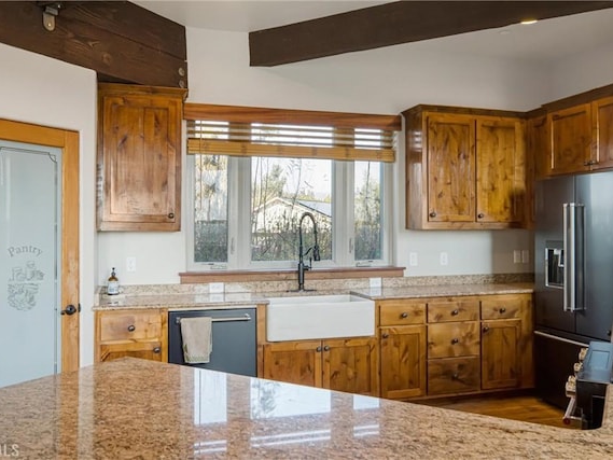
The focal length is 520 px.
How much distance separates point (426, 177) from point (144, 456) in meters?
3.38

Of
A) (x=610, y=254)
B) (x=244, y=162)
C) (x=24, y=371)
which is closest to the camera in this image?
(x=24, y=371)

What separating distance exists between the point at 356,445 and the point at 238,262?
120 inches

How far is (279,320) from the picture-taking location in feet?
11.0

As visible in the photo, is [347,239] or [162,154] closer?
[162,154]

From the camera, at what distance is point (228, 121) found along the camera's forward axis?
3838mm

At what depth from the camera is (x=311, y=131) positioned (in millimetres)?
4067

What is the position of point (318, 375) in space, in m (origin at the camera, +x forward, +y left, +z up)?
(3.46, -0.08, -0.98)

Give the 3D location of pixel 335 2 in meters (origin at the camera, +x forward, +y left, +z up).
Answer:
(3.33, -0.19, 1.47)

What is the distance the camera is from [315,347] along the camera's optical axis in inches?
136

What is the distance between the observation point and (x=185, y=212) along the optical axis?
151 inches

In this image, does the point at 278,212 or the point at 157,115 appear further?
the point at 278,212

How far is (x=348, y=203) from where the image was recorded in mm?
4232

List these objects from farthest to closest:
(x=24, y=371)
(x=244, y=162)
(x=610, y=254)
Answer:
(x=244, y=162) > (x=610, y=254) > (x=24, y=371)

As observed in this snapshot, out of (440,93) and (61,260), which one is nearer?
(61,260)

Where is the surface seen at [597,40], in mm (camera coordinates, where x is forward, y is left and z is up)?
(4051, -2267, 1478)

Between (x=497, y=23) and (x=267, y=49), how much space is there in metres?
1.61

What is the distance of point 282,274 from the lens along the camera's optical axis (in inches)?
156

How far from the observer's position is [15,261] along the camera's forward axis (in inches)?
107

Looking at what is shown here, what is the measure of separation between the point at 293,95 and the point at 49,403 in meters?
3.20

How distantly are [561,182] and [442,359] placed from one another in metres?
1.53

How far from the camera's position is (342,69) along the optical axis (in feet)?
13.6

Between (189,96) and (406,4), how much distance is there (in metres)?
1.64
